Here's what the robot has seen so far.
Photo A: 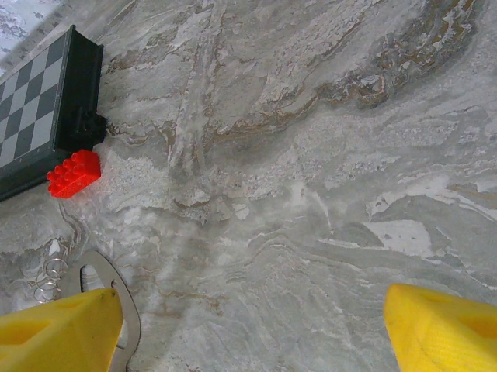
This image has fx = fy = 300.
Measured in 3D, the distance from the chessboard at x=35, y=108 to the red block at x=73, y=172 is 0.126 m.
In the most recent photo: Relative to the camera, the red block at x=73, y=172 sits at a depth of 0.327 m.
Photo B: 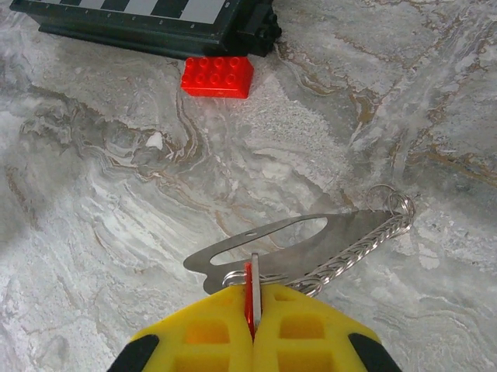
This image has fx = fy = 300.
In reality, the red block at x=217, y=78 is 0.035 m wide.
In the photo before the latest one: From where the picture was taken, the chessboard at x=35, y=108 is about 0.379 m away.
